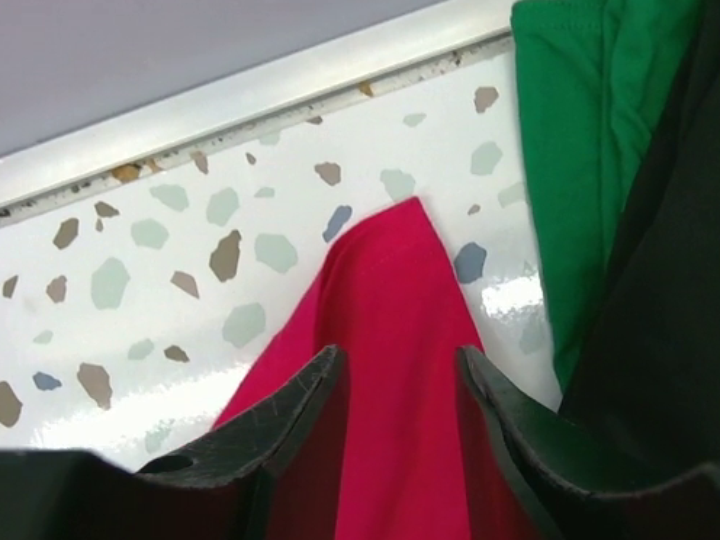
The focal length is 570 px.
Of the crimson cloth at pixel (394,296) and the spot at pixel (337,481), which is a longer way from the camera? the crimson cloth at pixel (394,296)
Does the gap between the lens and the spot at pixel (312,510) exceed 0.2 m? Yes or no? no
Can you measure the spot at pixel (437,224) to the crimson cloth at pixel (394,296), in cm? 3.3 cm
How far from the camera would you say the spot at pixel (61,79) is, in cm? 22.3 cm
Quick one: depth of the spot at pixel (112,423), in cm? 23.4 cm
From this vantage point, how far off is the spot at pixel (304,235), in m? 0.227 m
